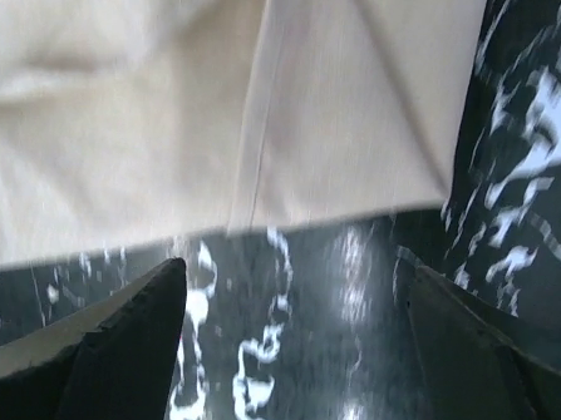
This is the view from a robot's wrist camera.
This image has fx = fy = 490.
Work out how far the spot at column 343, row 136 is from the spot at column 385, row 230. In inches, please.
It comes to 2.0 in.
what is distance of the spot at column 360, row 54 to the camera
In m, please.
Looks like 0.200 m.
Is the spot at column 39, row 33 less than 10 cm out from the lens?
no
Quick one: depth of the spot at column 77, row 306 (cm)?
Approximately 26.8 cm.
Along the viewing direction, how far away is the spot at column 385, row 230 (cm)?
The camera is 22.8 cm from the spot at column 385, row 230.
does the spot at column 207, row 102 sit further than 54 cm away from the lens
no
